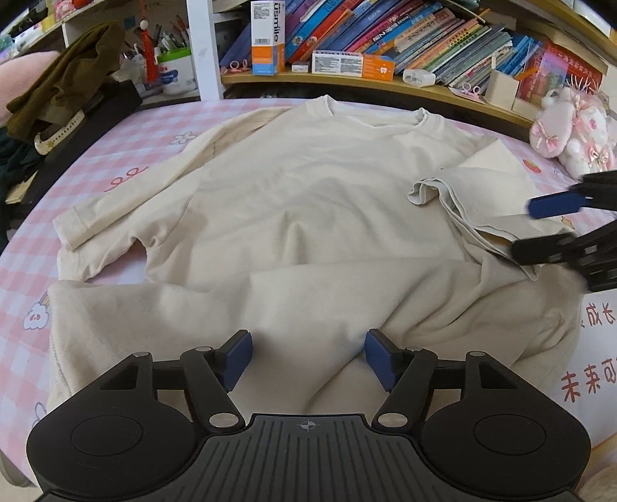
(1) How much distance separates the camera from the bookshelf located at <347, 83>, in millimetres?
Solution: roughly 424 mm
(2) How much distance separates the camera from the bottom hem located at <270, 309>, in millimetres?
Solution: roughly 154 mm
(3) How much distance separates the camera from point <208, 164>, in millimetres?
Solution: roughly 292 mm
